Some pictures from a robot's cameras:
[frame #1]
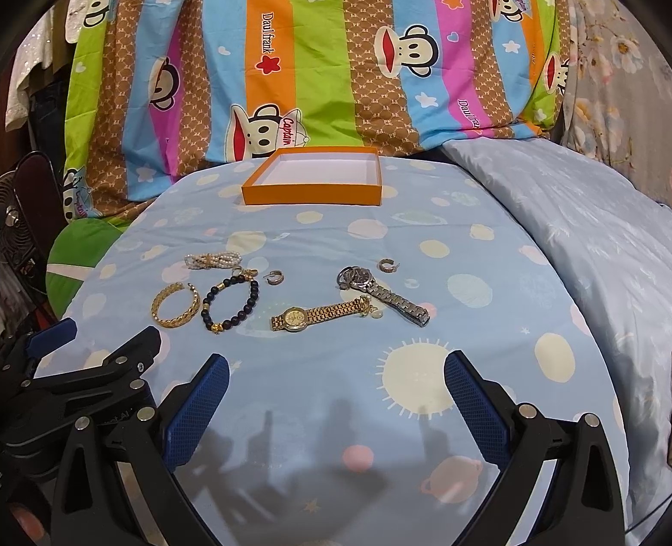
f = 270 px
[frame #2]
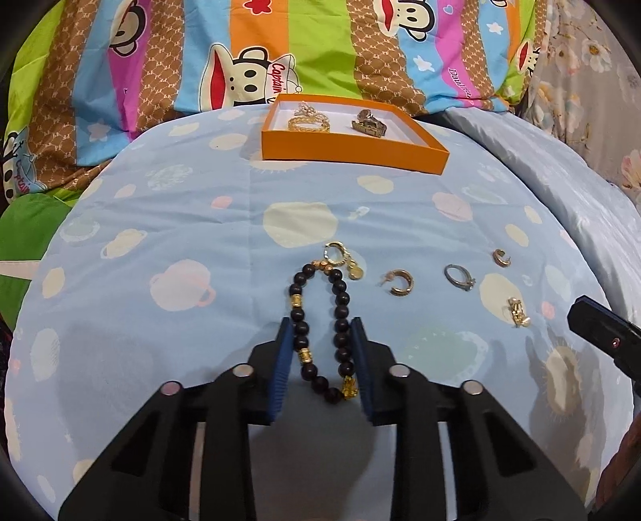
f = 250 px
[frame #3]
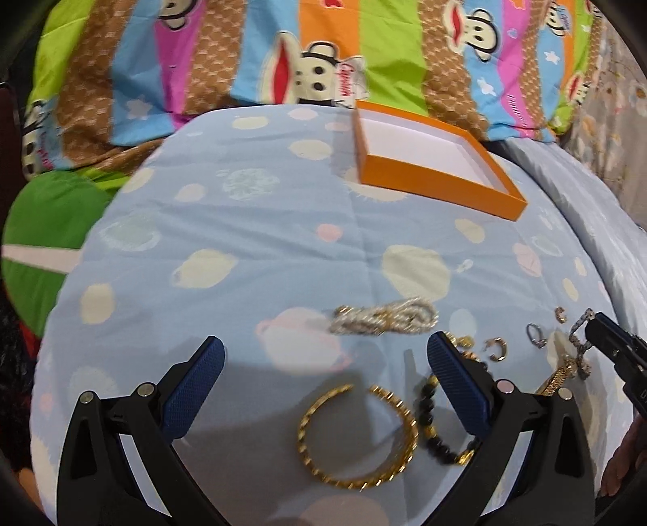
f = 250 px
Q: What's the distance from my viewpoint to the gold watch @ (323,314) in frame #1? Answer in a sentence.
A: I'd estimate 0.226m.
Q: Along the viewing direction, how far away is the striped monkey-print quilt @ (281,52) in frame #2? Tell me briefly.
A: Somewhere near 0.380m.
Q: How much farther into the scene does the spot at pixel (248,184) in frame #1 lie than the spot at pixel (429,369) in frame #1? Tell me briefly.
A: Estimated 0.203m.
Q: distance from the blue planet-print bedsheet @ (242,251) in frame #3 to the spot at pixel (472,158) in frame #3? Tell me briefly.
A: roughly 0.371m
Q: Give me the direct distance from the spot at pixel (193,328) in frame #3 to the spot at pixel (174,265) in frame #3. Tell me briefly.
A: Estimated: 0.050m.
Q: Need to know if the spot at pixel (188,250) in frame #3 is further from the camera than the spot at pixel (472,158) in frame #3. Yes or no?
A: no
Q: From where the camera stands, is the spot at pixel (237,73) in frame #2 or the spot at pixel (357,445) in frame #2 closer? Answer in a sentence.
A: That would be the spot at pixel (357,445) in frame #2.
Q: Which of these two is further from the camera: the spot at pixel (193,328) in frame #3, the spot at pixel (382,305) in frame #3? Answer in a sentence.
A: The spot at pixel (382,305) in frame #3 is further away.
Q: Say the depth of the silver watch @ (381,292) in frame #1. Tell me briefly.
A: 0.241m or so.
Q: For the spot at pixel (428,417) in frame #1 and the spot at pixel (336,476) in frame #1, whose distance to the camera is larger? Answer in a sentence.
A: My answer is the spot at pixel (428,417) in frame #1.
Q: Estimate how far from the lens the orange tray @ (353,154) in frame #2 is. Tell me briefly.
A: Roughly 0.234m.
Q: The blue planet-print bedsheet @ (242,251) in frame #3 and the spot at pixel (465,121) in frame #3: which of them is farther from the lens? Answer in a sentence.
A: The spot at pixel (465,121) in frame #3 lies farther out.
